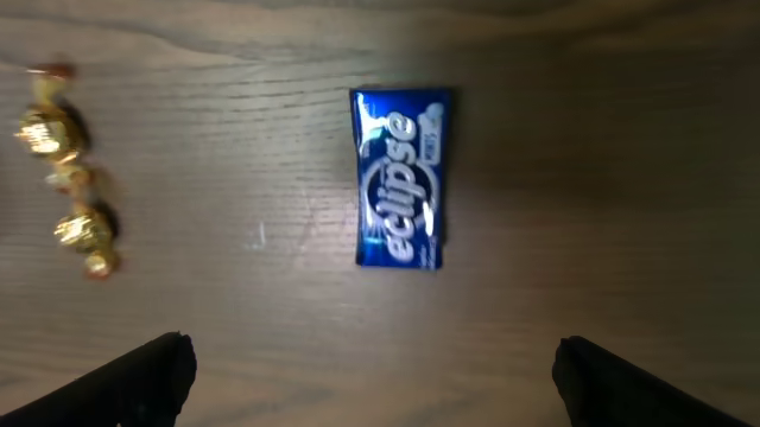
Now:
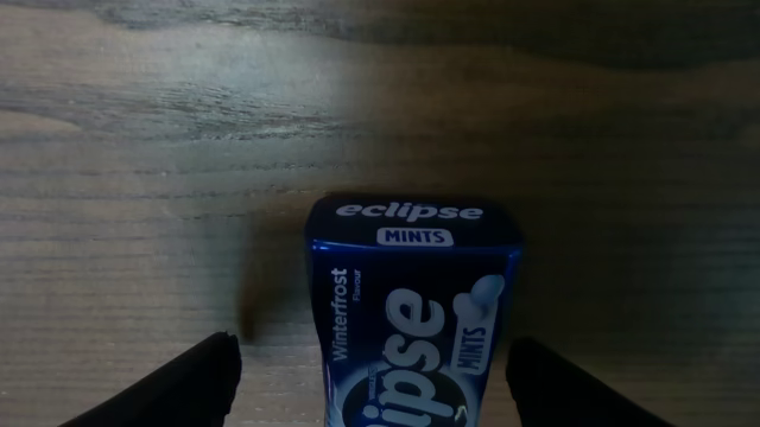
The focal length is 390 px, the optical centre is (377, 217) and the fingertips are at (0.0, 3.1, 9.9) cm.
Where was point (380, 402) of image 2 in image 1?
[386, 186]
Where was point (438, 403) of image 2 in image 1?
[417, 185]
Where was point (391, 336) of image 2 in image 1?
[390, 140]
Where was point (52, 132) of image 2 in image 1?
[233, 61]
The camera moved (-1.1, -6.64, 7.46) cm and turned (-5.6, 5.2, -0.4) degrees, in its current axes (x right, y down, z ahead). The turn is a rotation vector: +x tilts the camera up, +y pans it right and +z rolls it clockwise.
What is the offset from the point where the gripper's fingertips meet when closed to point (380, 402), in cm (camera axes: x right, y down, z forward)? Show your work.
Same point in image 1: (386, 186)
Lens distortion: small
Without the rotation = (386, 186) rotated by (5.6, -5.2, 0.4) degrees = (351, 147)
Disparity in y = 147 - 402 = -255 px
Pixels from centre = 147 - 217 = -70 px
Depth = (focal length * move down - pixels from centre * move ahead) / disparity = (390 * (-6.64) - (-70) * 7.46) / (-255) = (-2589.6 - (-522.2)) / (-255) = -2067.4 / (-255) = 8.1 cm
Right of the camera = (x - centre x) * depth / focal length = (380 - 377) * 8.1 / 390 = 0.1 cm
Down from the camera = (y - centre y) * depth / focal length = (402 - 217) * 8.1 / 390 = 3.8 cm
From the fingertips = (right, down, depth) - fingertips = (0.1, 3.8, 8.1) - (0.0, 3.1, 9.9) = (0.1, 0.7, -1.8) cm
Between the fingers? yes
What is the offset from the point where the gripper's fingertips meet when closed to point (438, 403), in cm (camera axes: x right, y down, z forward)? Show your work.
Same point in image 1: (417, 185)
Lens distortion: small
Without the rotation = (417, 185) rotated by (5.6, -5.2, 0.4) degrees = (382, 147)
Disparity in y = 147 - 403 = -256 px
Pixels from centre = 147 - 217 = -70 px
Depth = (focal length * move down - pixels from centre * move ahead) / disparity = (390 * (-6.64) - (-70) * 7.46) / (-256) = (-2589.6 - (-522.2)) / (-256) = -2067.4 / (-256) = 8.1 cm
Right of the camera = (x - centre x) * depth / focal length = (438 - 377) * 8.1 / 390 = 1.3 cm
Down from the camera = (y - centre y) * depth / focal length = (403 - 217) * 8.1 / 390 = 3.9 cm
From the fingertips = (right, down, depth) - fingertips = (1.3, 3.9, 8.1) - (0.0, 3.1, 9.9) = (1.3, 0.8, -1.8) cm
Between the fingers? yes
